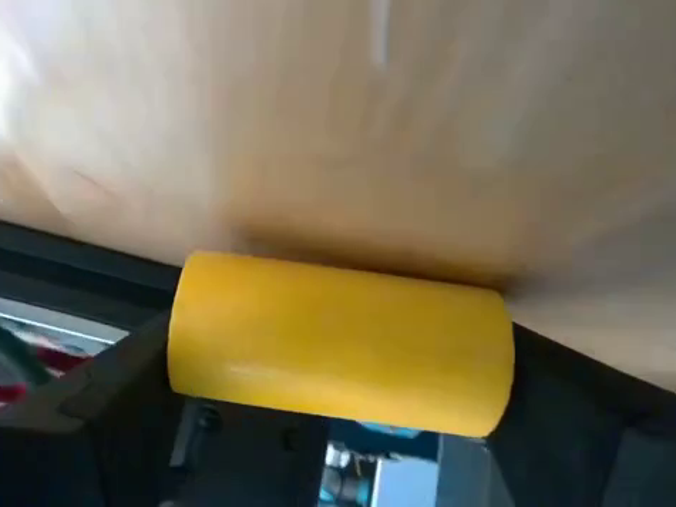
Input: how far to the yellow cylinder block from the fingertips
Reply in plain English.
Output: Distance from the claw tips to the yellow cylinder block is estimated at 3.4 cm.
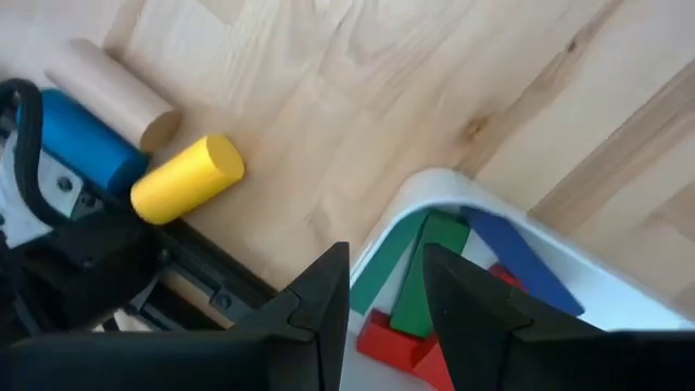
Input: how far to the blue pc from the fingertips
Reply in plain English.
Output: Distance from the claw tips to the blue pc is estimated at 9.0 cm.
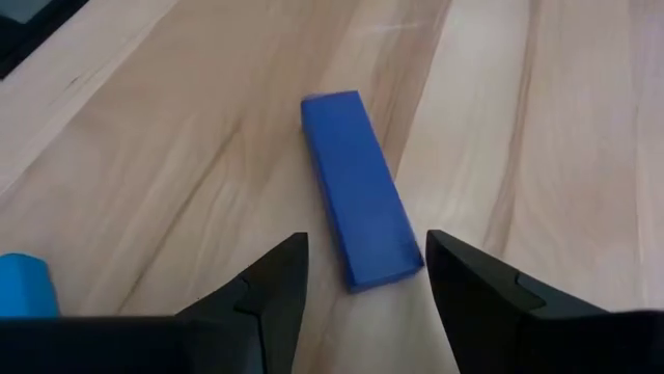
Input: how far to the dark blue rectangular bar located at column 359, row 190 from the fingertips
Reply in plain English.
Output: Distance from the claw tips to the dark blue rectangular bar located at column 359, row 190 is estimated at 1.9 cm.
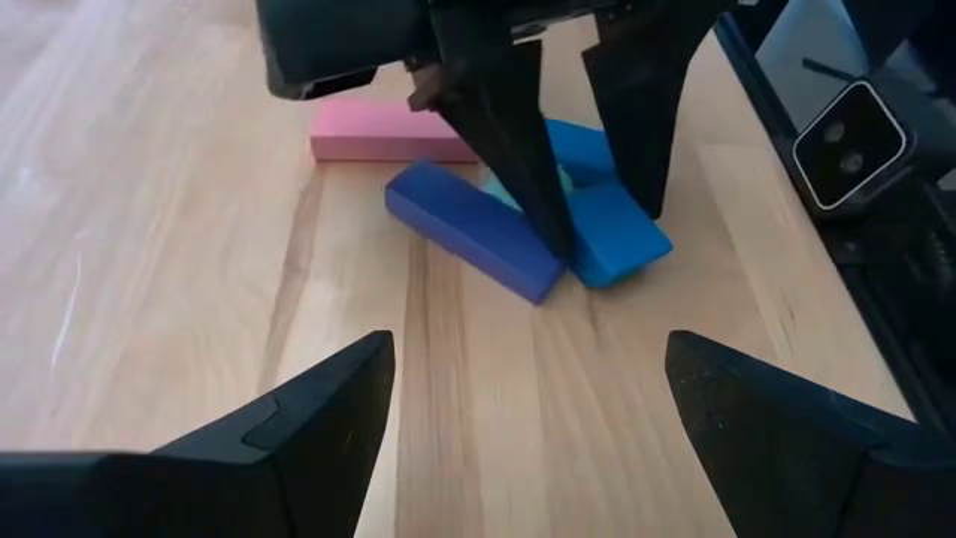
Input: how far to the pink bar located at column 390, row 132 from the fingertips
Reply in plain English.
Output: Distance from the claw tips to the pink bar located at column 390, row 132 is estimated at 14.5 cm.
